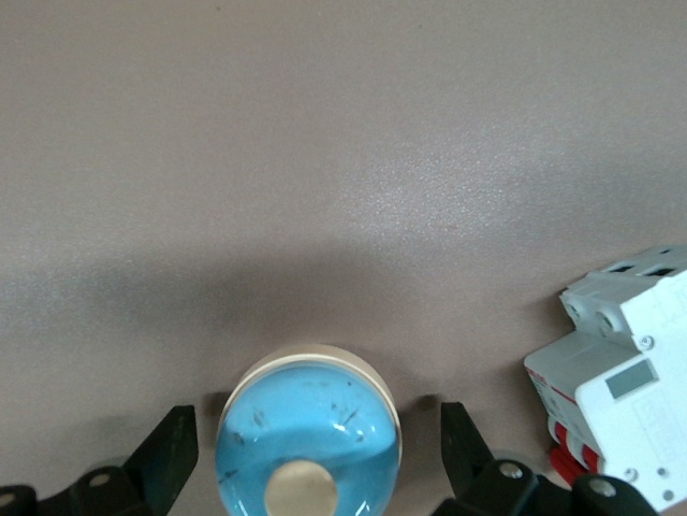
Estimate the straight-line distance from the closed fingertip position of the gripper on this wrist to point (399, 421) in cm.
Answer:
3.3

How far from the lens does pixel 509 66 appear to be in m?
0.147

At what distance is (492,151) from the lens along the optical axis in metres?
0.148

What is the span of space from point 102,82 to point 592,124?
176 millimetres

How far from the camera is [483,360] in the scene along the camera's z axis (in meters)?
0.150

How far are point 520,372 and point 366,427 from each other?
6.5cm

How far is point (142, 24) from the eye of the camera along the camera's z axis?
0.146 m

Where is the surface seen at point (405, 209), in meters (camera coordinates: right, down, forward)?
(0.021, -0.018, 0.148)

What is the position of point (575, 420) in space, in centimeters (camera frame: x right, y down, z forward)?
(6.9, 4.9, 12.4)

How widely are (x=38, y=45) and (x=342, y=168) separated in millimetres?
116

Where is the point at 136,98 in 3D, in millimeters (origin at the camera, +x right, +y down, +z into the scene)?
(-74, -57, 147)

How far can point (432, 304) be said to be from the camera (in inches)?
5.88

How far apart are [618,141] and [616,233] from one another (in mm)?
33

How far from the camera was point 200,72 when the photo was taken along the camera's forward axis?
0.481 ft

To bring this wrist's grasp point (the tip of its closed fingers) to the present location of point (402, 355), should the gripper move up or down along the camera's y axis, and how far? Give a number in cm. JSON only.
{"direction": "up", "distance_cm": 2.5}

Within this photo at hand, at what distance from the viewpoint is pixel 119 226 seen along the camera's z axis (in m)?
0.148

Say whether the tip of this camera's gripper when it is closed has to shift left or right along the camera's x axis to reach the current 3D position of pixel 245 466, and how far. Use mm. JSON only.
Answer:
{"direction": "left", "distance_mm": 18}

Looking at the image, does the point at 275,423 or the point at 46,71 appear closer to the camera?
the point at 275,423

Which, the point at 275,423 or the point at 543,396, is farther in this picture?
the point at 543,396

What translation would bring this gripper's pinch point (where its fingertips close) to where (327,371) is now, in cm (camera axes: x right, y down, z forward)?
(0.5, -2.5, -3.5)

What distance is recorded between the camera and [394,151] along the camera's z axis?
0.148 m

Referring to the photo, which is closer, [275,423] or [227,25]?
[275,423]

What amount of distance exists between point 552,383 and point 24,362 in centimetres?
18.2

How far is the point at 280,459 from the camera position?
0.375 ft

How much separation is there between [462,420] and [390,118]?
4.13 inches
